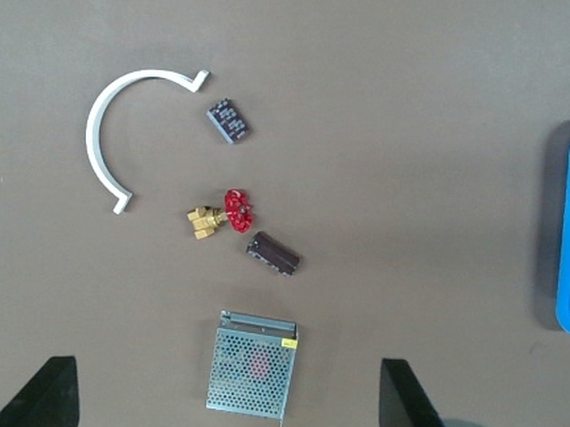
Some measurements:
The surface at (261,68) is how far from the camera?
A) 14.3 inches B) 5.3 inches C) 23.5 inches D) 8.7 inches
C) 23.5 inches

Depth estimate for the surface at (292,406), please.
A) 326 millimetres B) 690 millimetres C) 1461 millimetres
B) 690 millimetres

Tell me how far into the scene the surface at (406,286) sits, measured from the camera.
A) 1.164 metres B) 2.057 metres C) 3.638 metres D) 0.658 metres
D) 0.658 metres

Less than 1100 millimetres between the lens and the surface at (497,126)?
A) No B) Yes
B) Yes

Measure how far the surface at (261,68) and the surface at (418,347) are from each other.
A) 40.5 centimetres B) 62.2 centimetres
A) 40.5 centimetres

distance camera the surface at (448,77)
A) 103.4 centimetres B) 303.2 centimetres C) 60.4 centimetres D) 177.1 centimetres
C) 60.4 centimetres

